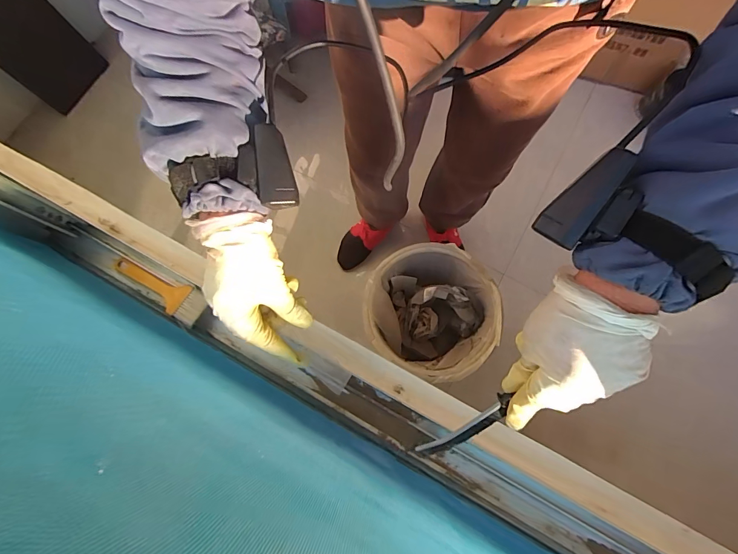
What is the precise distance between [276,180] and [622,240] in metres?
0.262

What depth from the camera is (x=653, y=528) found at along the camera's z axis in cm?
40.7

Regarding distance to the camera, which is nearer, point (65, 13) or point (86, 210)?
point (86, 210)

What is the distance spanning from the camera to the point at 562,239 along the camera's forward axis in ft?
0.835

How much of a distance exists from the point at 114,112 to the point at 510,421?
1445mm

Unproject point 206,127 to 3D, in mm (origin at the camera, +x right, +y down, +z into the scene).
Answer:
(-129, -118, 296)

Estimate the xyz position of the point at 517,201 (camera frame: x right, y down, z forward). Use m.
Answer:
(0.453, -0.231, 1.138)

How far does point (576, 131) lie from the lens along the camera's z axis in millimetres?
1128

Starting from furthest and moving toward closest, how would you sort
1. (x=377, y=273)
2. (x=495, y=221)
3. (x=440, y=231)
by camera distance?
(x=495, y=221)
(x=440, y=231)
(x=377, y=273)

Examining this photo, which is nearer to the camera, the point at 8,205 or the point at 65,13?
the point at 8,205

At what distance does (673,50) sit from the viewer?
38.42 inches

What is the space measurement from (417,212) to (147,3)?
0.780 m

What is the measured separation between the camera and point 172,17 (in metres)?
0.287

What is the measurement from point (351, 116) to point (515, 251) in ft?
2.364

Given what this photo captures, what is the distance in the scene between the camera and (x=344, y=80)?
561 mm

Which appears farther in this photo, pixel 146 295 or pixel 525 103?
pixel 525 103

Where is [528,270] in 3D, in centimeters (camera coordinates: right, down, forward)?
(47.4, -2.1, 111.1)

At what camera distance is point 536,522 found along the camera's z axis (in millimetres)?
399

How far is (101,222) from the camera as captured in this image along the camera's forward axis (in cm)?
52.2

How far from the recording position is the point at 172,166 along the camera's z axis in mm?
315

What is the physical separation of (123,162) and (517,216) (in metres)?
1.283

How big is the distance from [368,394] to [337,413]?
40mm

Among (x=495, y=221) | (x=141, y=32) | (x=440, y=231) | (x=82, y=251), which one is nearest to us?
(x=141, y=32)
